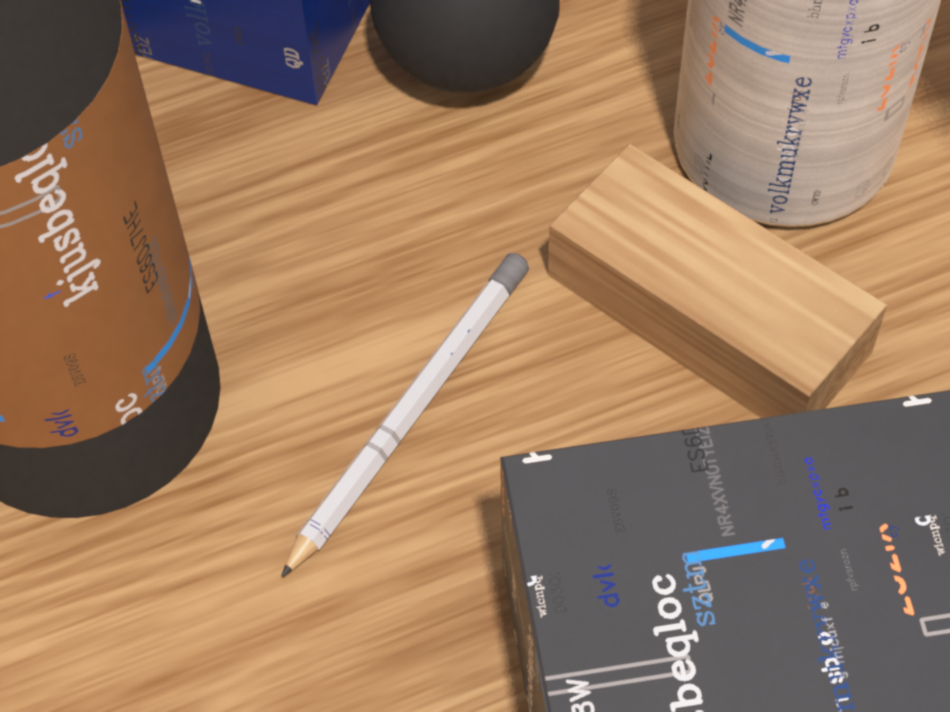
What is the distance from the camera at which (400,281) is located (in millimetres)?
537

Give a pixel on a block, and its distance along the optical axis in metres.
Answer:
(712, 288), 0.503 metres

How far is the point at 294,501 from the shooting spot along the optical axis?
50.1 cm

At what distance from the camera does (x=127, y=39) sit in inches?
15.68

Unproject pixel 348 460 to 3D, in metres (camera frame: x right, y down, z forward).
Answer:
(-0.034, 0.028, 0.507)

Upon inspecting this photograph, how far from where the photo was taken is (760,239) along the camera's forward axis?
51.1cm

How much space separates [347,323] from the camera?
530 mm

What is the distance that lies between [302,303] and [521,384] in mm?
68

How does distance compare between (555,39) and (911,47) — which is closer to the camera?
(911,47)

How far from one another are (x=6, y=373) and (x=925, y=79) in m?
0.295

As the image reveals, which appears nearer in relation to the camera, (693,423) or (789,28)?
(789,28)

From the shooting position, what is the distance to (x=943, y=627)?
1.353ft

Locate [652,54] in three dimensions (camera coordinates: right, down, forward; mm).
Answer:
(55, -93, 579)

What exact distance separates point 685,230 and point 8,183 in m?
0.203

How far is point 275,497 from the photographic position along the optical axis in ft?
1.647

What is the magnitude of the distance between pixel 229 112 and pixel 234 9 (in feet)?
0.124

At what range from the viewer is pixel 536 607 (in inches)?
16.42

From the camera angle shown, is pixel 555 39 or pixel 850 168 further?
pixel 555 39
